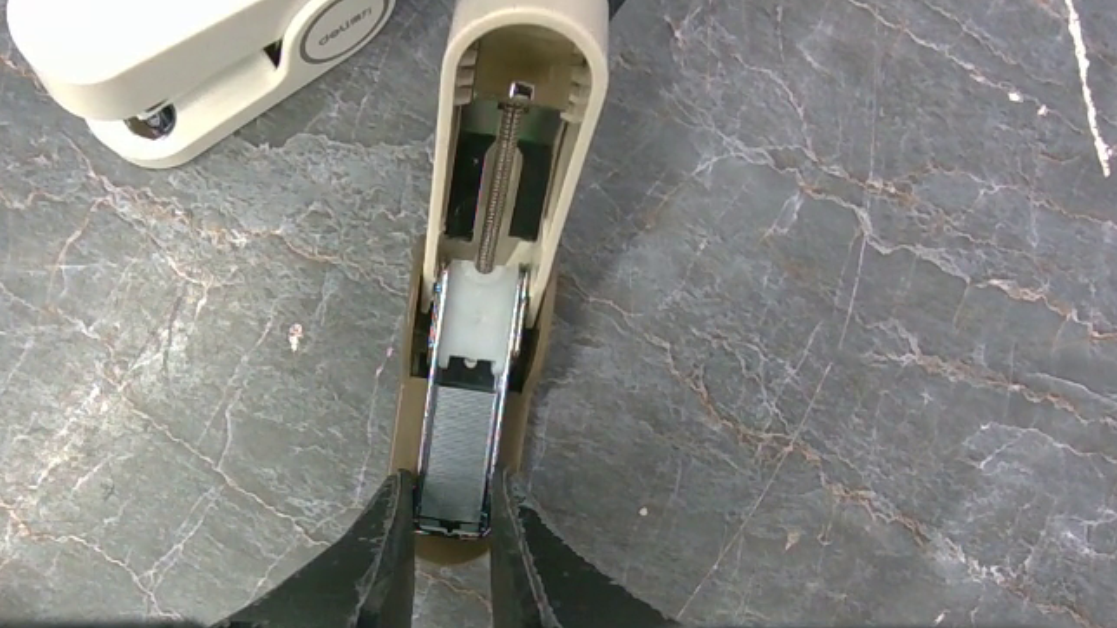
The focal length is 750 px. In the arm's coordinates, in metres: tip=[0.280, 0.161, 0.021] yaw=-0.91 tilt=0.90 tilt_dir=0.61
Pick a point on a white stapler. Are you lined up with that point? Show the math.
White stapler: pixel (165, 59)
Where the gripper would land, going straight down: (453, 489)
Error right in the picture ≈ -0.049 m
Error up in the picture ≈ 0.074 m
Picture right, in the arm's axes = (cos(yaw), sin(yaw)) = (cos(-0.91), sin(-0.91)) = (0.614, -0.790)
Picture up, in the arm's axes = (-sin(yaw), cos(yaw)) = (0.790, 0.614)
Move = error right × picture right + error up × picture up = -0.049 × (0.614, -0.790) + 0.074 × (0.790, 0.614) = (0.028, 0.084) m
Target = tip + move = (0.280, 0.161) + (0.028, 0.084) = (0.308, 0.245) m
Length of the move = √(0.028² + 0.084²) = 0.089 m
Lined up (within 0.02 m)? 0.089 ≥ 0.02, so no
